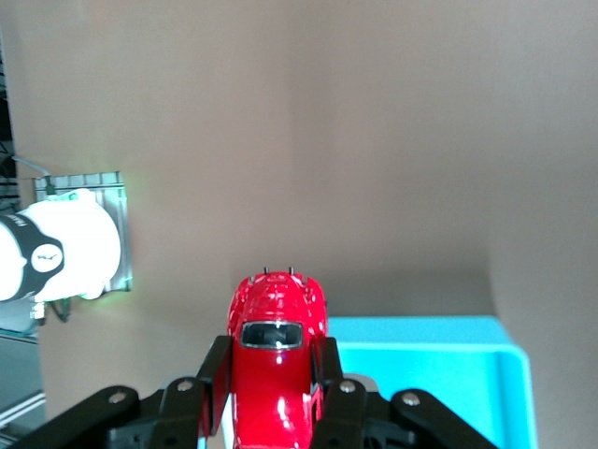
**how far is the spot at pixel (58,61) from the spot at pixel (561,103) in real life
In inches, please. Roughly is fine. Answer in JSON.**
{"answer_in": 30}

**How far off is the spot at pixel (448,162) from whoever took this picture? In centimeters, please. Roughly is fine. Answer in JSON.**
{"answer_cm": 44}

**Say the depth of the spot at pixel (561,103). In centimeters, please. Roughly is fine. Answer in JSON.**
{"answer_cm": 39}

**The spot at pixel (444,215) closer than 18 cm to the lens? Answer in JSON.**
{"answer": false}

